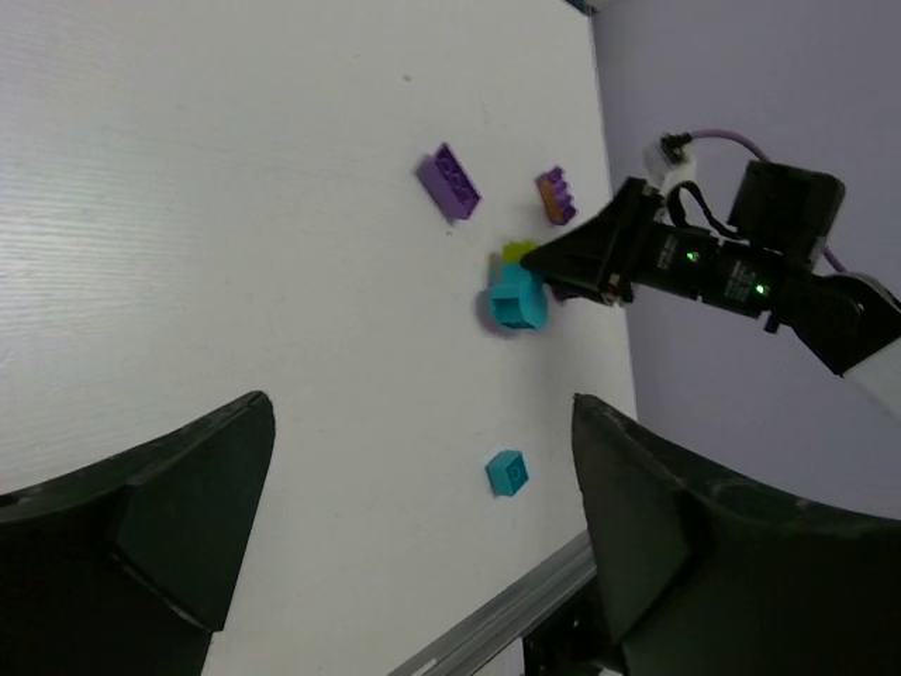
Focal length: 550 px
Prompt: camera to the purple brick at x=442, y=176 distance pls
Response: The purple brick at x=442, y=176 sits about 47.7 centimetres away.

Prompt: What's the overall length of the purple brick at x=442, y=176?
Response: It's 6.4 centimetres long.

